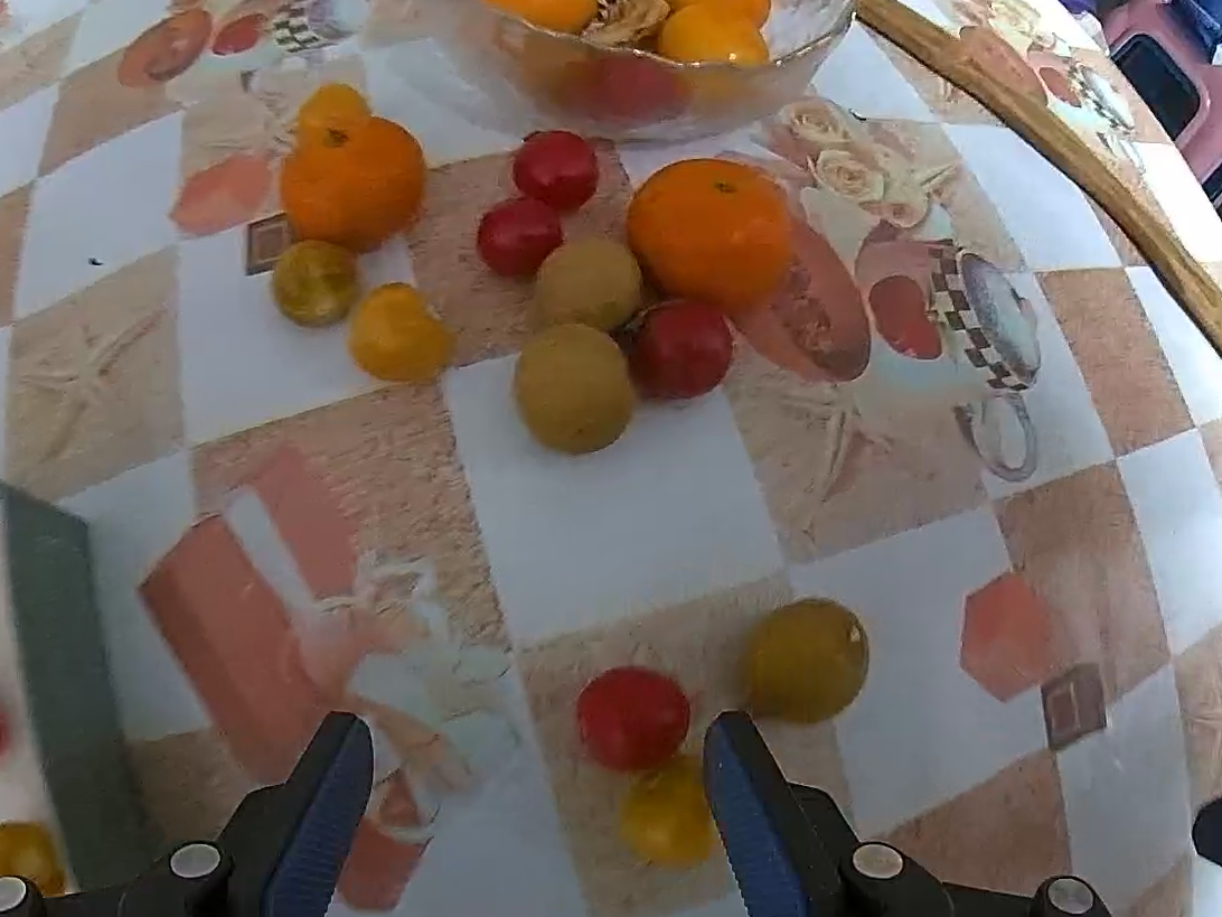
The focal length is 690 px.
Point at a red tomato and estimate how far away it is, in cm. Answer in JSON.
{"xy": [632, 713], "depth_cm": 12.7}
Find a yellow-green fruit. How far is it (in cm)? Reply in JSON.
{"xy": [807, 653], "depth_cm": 12.7}
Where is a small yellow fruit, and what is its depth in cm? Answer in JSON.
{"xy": [664, 820], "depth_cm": 12.6}
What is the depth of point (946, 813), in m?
0.137
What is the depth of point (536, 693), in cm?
14.3
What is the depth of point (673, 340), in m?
0.140
